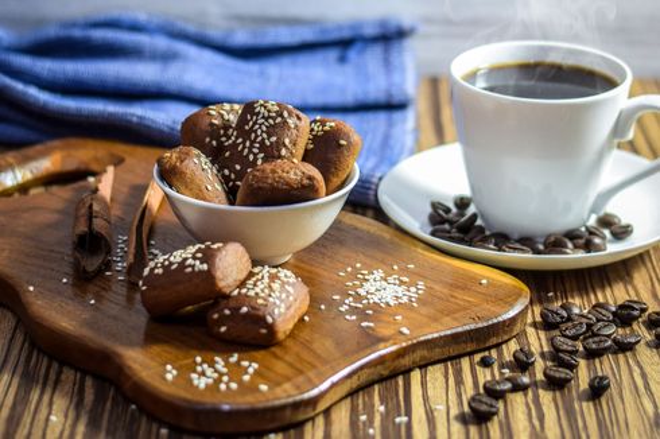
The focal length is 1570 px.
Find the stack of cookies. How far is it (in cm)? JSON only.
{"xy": [260, 156], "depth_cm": 79.7}
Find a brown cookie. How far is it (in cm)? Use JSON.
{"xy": [193, 276], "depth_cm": 73.7}
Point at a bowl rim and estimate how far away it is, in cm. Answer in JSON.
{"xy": [280, 208], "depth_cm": 77.1}
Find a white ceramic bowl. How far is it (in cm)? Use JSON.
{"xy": [259, 221], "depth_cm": 77.6}
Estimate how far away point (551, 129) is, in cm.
82.6
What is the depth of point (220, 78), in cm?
106.7
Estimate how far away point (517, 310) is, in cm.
77.3
